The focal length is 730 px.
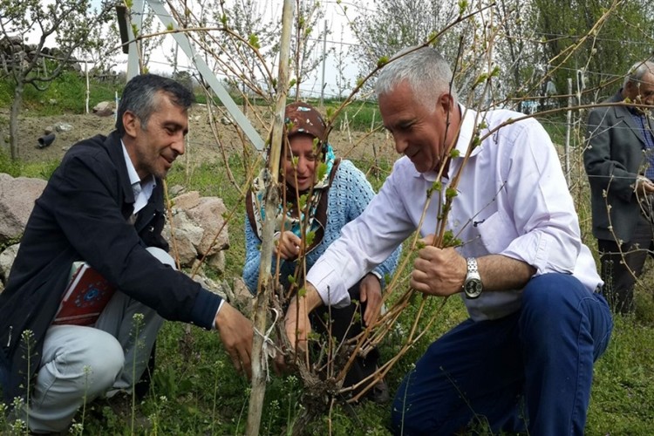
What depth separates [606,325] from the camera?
9.03 ft

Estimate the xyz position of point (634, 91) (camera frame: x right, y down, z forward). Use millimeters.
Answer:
(2190, -898, 5191)

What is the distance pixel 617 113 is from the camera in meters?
5.34

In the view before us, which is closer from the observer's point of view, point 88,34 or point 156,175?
point 156,175

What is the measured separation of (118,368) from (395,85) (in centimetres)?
152

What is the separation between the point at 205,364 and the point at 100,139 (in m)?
1.25

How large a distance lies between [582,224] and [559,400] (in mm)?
3973

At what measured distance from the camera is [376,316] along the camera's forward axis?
2.59 metres

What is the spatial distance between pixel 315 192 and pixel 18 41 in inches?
587

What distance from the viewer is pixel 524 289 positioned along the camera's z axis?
2598mm

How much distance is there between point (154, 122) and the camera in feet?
9.71

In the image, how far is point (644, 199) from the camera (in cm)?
513

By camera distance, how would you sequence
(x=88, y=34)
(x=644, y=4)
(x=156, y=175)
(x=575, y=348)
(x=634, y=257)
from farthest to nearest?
(x=644, y=4)
(x=88, y=34)
(x=634, y=257)
(x=156, y=175)
(x=575, y=348)

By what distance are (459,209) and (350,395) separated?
0.97m

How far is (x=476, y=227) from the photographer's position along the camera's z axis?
9.27 feet

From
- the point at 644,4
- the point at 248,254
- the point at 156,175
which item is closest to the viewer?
the point at 156,175

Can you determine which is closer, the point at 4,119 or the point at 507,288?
the point at 507,288

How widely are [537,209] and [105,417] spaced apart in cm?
193

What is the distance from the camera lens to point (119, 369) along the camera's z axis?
9.37ft

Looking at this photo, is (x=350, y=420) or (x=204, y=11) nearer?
(x=350, y=420)

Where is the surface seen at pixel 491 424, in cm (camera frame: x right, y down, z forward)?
(72, 90, 318)

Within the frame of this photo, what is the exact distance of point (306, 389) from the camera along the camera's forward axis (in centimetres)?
259

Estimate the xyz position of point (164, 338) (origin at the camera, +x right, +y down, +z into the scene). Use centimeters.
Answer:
(-86, 64, 384)
